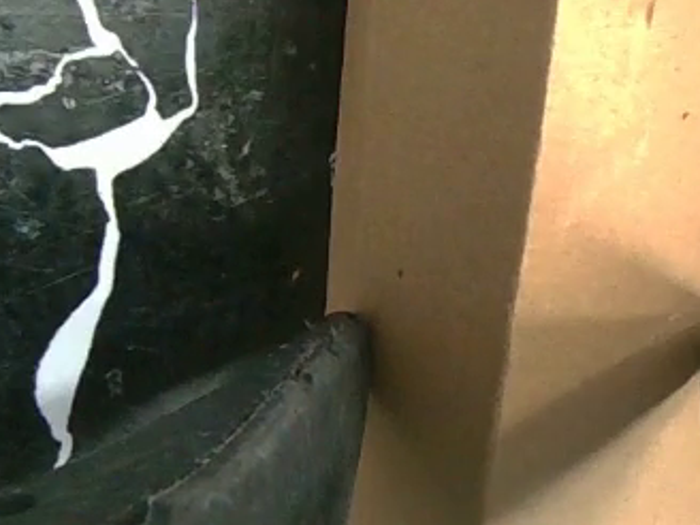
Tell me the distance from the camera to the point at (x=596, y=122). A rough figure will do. 0.11 m
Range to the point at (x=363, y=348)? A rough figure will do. 0.14 m
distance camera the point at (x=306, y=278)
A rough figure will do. 0.16 m
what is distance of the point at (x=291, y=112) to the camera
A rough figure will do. 0.15 m
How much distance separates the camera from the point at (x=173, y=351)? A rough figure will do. 0.15 m
